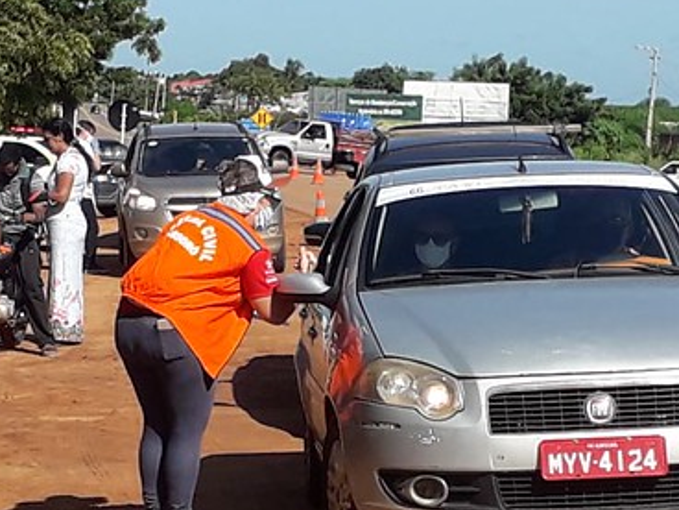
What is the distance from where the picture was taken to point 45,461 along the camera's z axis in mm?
9203

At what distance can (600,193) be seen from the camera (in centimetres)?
766

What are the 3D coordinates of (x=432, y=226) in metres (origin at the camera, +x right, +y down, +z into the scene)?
(0.41, -0.13, 7.50)

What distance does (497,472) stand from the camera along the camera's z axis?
5.93 m

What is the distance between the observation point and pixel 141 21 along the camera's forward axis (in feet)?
164

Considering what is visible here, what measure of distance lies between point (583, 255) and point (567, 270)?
0.16 metres

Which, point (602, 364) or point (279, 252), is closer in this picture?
point (602, 364)

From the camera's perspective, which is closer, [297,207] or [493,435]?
[493,435]

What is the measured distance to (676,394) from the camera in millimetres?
6016

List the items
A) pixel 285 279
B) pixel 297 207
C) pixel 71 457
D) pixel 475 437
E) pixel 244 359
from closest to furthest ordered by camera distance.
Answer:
pixel 475 437
pixel 285 279
pixel 71 457
pixel 244 359
pixel 297 207

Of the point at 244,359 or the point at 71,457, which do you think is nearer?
the point at 71,457

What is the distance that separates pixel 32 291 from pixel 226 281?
274 inches

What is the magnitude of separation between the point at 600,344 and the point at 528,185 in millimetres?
1714

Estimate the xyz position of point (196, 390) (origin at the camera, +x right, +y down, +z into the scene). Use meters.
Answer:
(-0.60, 0.56, 6.98)

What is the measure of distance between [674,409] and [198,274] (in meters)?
2.04

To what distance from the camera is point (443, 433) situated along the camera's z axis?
5969 mm

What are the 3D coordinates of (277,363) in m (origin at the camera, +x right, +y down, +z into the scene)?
(-0.48, 0.84, 13.04)

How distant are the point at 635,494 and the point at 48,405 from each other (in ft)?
19.4

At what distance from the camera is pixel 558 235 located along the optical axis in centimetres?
741

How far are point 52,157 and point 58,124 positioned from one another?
4.98 feet

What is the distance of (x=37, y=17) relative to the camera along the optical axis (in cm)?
2992

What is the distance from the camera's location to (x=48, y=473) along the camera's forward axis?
8.86 m

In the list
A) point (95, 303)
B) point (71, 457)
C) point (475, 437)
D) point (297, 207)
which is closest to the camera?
point (475, 437)
